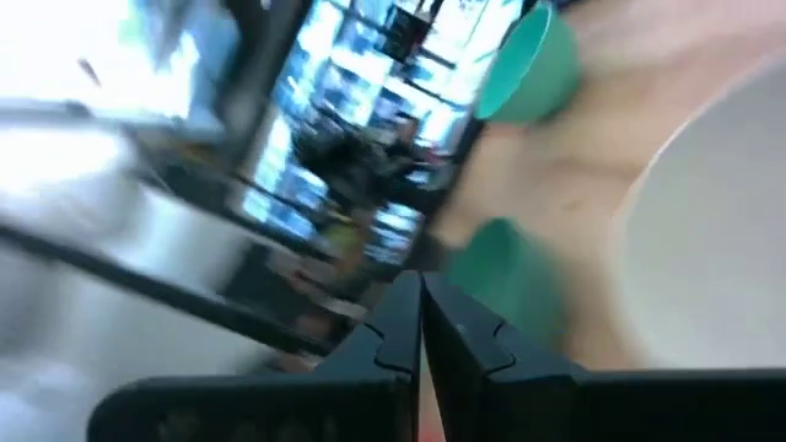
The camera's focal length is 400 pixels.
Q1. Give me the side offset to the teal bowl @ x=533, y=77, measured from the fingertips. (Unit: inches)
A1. I'd say 5.7 in to the right.

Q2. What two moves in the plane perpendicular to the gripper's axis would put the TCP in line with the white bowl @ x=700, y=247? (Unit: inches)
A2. It's 5.7 in to the right and 1.1 in down in the gripper's frame.

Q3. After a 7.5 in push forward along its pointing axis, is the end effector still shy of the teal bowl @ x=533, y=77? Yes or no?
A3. Yes

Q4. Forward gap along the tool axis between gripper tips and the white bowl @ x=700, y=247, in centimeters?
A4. Around 8.5 cm to go.

